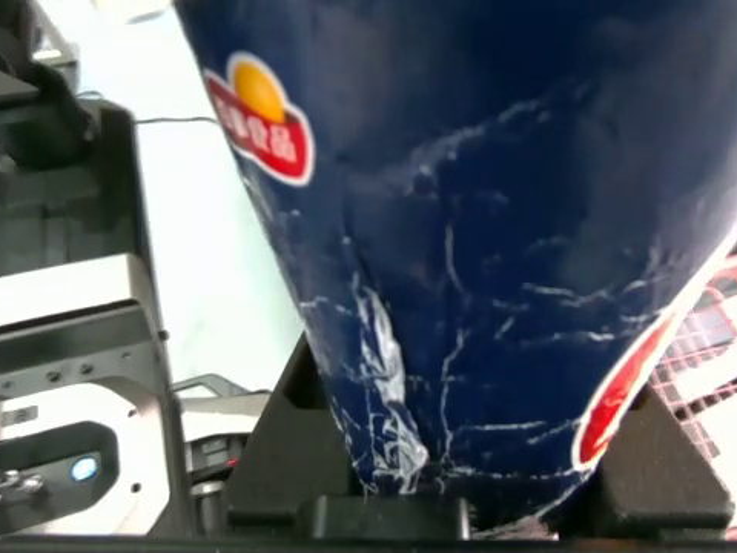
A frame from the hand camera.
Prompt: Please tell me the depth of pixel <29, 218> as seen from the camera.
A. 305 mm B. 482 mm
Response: B

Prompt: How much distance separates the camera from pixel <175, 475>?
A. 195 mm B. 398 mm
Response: B

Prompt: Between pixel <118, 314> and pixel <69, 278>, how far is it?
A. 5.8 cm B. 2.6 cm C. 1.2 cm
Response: A

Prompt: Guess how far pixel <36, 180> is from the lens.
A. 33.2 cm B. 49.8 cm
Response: B

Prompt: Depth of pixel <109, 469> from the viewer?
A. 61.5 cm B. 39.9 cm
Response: B

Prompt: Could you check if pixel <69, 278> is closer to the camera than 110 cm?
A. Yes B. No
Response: A

